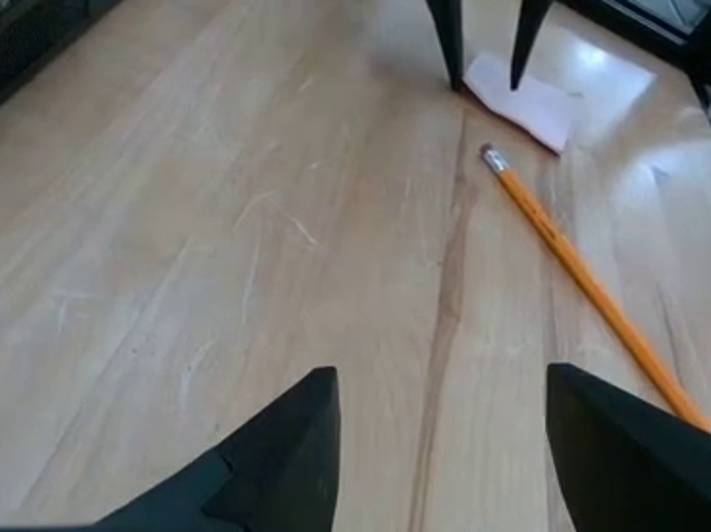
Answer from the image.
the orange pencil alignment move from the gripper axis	right: 4.4 inches / down: 3.1 inches
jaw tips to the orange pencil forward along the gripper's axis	5.1 inches
